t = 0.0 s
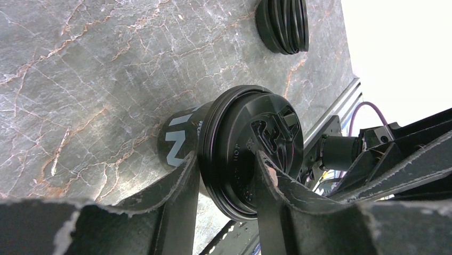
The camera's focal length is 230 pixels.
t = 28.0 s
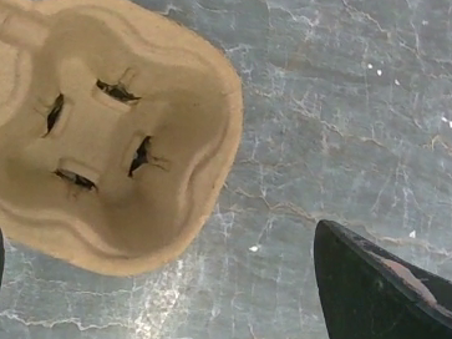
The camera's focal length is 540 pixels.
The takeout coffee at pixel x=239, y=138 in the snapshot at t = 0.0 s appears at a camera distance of 0.135 m.
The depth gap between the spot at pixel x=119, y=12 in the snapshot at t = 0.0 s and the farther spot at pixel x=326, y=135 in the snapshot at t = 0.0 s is 0.248 m.
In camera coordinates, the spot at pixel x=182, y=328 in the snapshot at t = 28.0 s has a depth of 0.308 m.
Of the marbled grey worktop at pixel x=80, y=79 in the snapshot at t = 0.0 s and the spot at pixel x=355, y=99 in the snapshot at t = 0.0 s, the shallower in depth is the marbled grey worktop at pixel x=80, y=79 in the snapshot at t = 0.0 s.
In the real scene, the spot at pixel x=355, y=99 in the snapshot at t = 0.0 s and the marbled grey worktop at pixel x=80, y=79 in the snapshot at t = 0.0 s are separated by 0.613 m, point to point.
